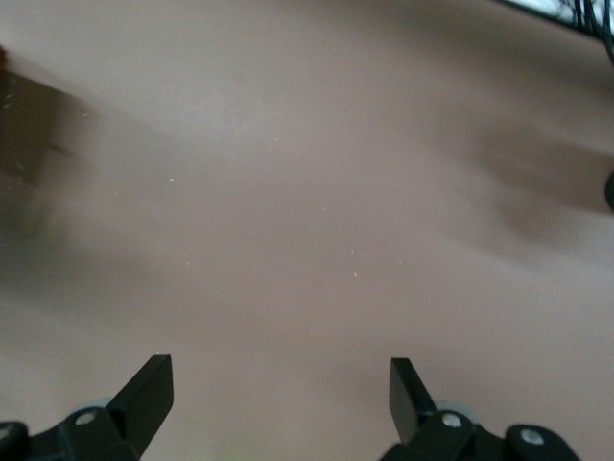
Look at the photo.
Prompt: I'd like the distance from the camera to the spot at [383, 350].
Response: 63.3 cm or so.

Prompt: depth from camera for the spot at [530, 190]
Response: Approximately 60.1 cm.

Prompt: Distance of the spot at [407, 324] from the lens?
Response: About 62.8 cm.

